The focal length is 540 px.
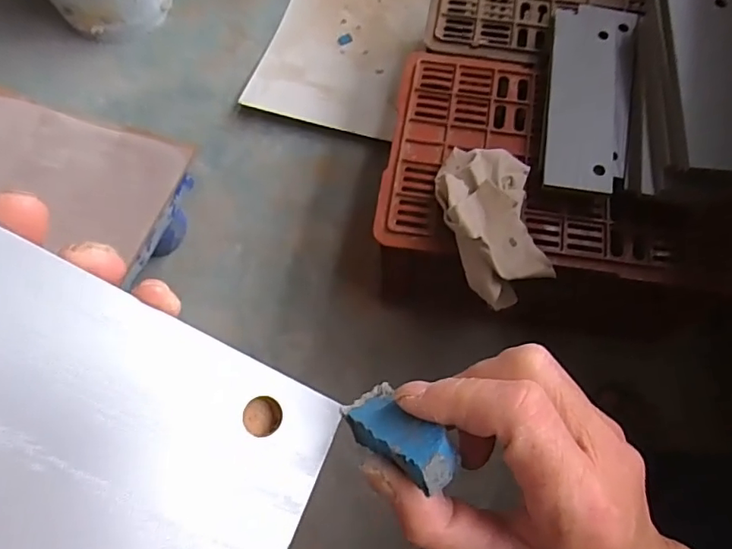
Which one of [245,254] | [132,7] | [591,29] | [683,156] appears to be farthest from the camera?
[132,7]

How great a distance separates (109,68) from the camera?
1009 mm

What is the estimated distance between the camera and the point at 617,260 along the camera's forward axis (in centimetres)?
59.9

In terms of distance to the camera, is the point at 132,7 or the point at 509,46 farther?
the point at 132,7

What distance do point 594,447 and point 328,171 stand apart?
0.801m

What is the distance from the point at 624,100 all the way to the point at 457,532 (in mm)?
617

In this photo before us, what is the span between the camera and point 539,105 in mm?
679

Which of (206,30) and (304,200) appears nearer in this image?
(304,200)

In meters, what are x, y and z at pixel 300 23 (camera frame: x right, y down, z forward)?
(-0.120, -0.472, 1.034)

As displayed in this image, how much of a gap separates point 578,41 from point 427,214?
0.295 m

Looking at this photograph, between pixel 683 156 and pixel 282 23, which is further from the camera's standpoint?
pixel 282 23

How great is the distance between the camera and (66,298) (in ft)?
0.602

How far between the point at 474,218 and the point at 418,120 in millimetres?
175

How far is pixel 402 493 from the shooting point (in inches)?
7.59

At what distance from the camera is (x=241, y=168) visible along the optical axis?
94.0 cm

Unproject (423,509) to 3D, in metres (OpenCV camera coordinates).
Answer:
(0.021, 0.085, 0.193)

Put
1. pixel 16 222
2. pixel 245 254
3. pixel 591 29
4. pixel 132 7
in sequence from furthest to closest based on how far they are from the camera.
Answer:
pixel 132 7 → pixel 245 254 → pixel 591 29 → pixel 16 222

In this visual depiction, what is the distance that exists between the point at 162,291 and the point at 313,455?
0.269ft

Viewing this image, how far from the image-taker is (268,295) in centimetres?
85.9

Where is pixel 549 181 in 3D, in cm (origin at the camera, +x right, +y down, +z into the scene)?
(21.3, -10.8, 60.5)

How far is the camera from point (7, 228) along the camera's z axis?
0.177m

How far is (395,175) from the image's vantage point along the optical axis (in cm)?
66.0

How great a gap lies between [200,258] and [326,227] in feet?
0.668
